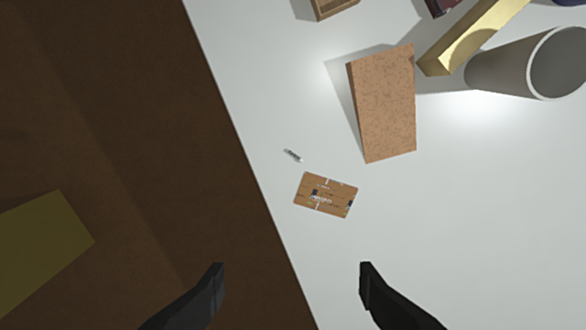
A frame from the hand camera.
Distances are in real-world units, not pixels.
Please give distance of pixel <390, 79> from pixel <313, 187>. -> around 6.9 inches
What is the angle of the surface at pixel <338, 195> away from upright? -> around 90 degrees
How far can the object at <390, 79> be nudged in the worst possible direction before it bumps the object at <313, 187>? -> around 1.5 inches
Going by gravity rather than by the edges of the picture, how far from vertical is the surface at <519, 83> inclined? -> around 6 degrees
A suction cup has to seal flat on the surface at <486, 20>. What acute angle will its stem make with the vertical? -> around 1 degree
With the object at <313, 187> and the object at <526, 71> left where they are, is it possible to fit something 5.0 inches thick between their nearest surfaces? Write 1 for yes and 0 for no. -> 1
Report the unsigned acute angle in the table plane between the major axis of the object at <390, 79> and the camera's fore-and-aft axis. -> around 12 degrees
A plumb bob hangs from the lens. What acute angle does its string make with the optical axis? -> around 18 degrees
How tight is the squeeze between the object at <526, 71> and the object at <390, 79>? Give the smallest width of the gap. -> around 2.8 inches
